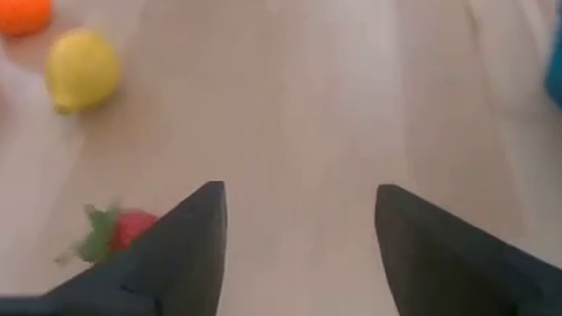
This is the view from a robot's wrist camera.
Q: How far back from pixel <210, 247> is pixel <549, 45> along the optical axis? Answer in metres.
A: About 0.22 m.
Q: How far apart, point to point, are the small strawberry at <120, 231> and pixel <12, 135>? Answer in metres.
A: About 0.13 m.
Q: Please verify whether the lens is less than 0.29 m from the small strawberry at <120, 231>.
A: Yes.
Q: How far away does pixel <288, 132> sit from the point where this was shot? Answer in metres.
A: About 0.27 m.
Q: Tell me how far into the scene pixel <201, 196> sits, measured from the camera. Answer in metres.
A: About 0.10 m.
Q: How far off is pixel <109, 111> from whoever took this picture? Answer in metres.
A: About 0.29 m.
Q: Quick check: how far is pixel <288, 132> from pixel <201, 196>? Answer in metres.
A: About 0.18 m.
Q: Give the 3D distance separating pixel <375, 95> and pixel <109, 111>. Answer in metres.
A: About 0.17 m.
